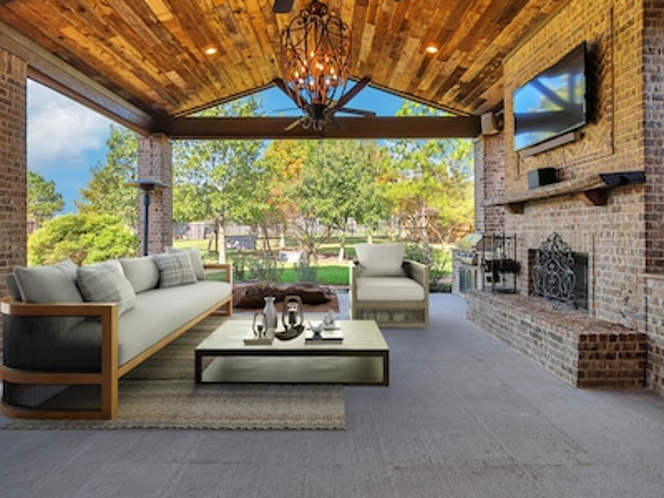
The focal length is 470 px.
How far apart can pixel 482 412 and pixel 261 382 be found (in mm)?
1506

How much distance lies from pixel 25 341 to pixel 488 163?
6.66m

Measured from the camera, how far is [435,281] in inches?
354

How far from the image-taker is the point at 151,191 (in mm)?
6567

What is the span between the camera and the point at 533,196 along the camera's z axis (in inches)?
178

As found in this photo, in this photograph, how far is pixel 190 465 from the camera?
227cm

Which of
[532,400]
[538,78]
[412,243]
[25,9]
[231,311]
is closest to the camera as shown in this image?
[532,400]

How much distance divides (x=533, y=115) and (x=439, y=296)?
3786mm

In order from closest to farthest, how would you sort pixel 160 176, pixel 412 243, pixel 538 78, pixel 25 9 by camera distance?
pixel 25 9
pixel 538 78
pixel 160 176
pixel 412 243

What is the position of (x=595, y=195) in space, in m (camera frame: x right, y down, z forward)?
(2.05, -0.43, 3.65)

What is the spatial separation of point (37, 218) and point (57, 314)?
9797 mm

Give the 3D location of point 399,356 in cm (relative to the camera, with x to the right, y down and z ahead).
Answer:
(59, 92, 414)

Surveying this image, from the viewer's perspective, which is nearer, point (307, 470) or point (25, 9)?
point (307, 470)

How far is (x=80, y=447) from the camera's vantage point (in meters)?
2.45

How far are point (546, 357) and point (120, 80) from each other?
5.50 metres

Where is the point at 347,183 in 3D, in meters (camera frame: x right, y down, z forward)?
(0.34, -1.44, 10.12)

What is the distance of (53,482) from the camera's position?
2115mm

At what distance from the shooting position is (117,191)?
11.8 metres

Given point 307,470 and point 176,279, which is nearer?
point 307,470

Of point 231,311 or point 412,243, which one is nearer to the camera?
point 231,311

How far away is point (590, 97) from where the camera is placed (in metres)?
3.78

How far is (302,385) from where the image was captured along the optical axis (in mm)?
3345

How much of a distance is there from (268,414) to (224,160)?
7.95 meters
